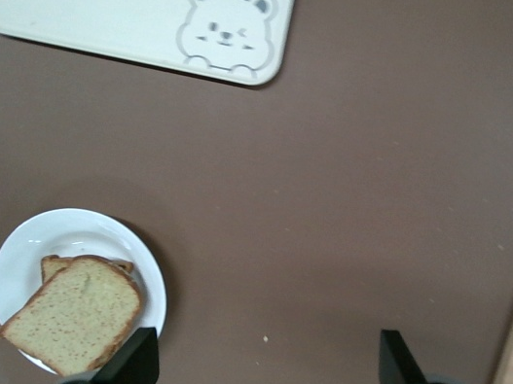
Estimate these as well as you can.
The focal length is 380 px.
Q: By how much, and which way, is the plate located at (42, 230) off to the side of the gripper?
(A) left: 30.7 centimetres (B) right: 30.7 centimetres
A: A
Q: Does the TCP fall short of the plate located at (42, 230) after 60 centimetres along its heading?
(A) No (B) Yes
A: A
